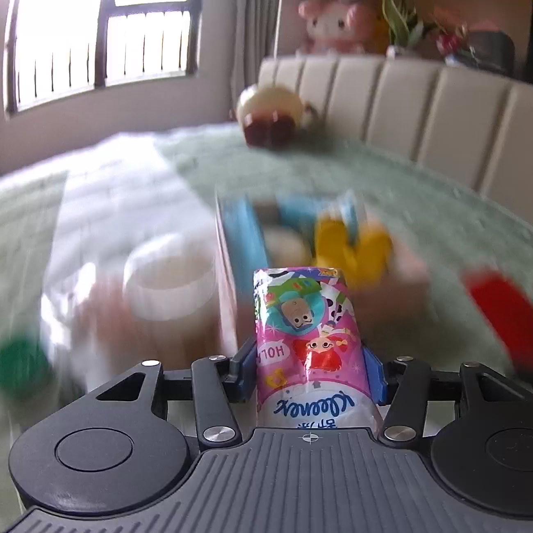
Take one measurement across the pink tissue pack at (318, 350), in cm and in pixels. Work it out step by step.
True size ≈ 4.4 cm
Endpoints: (258, 352), (361, 349)
Size in pixels = √((361 - 258)² + (352 - 349)²) = 103 px
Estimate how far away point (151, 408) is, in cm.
6.6
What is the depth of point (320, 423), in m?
0.103
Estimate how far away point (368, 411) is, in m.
0.110
